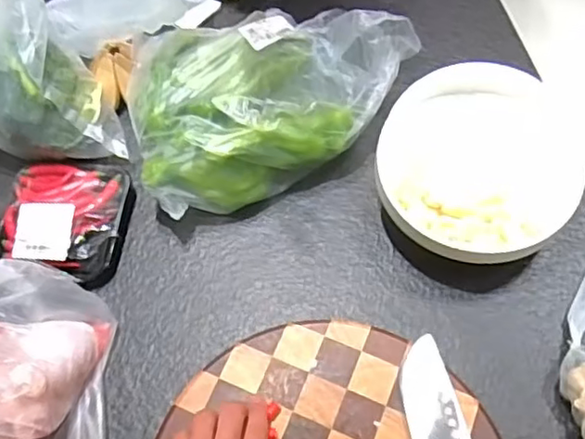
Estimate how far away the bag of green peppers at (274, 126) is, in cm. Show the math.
Opposite edges: (129, 113), (420, 49)
Physical span ≈ 33.5 cm
Span in the image = sqrt((420 - 129)^2 + (113 - 49)^2) = 298 px
Focal length ≈ 620 px
Distance from the camera = focal length * physical span / span in the image = 620 * 33.5 / 298 = 69.7 cm
